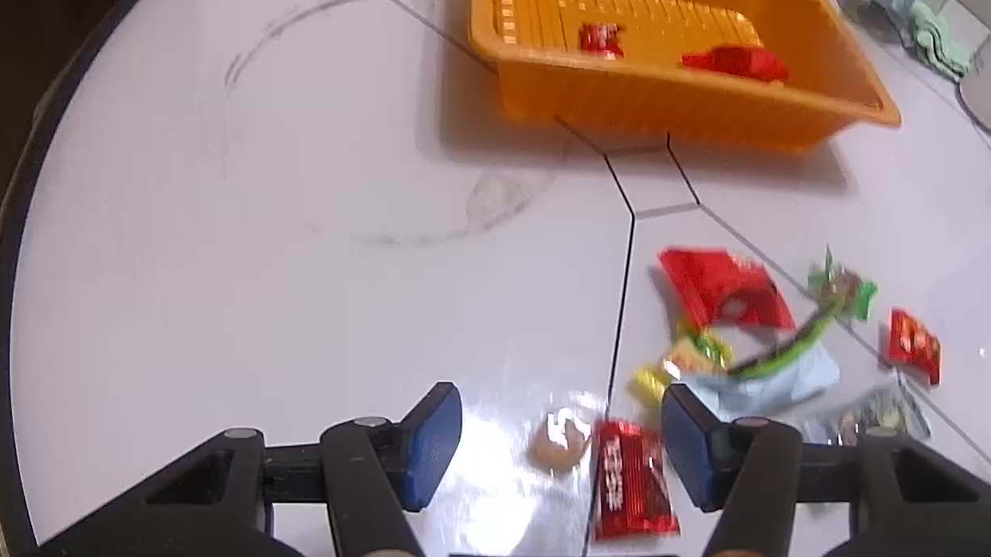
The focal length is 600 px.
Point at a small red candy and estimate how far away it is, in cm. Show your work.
Pixel: (719, 287)
Edges: (726, 252), (726, 321)
Span in the image = 321 - 252 = 69 px
Actual span ≈ 3.5 cm
Distance = focal length * actual span / span in the image = 600 * 3.5 / 69 = 30.4 cm
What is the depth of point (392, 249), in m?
0.279
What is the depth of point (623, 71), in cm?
28.5
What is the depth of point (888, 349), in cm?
32.0
